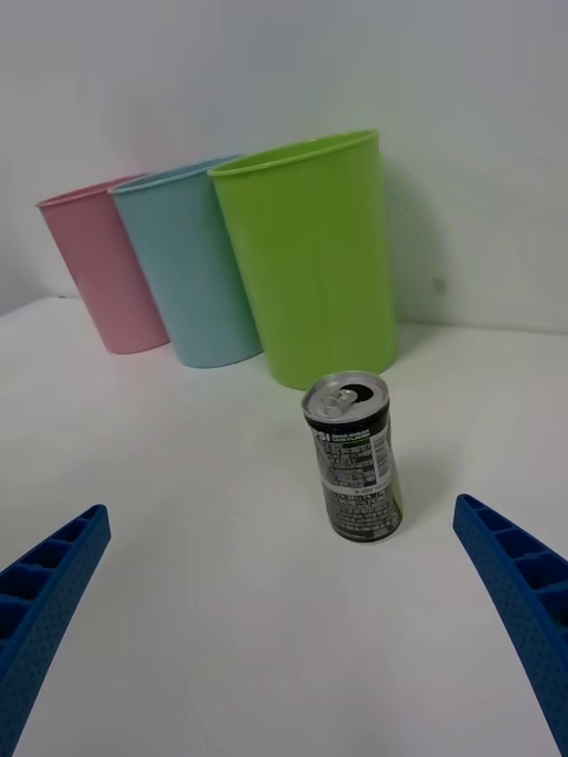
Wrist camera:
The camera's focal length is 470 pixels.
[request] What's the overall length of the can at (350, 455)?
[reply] 11.2 centimeters
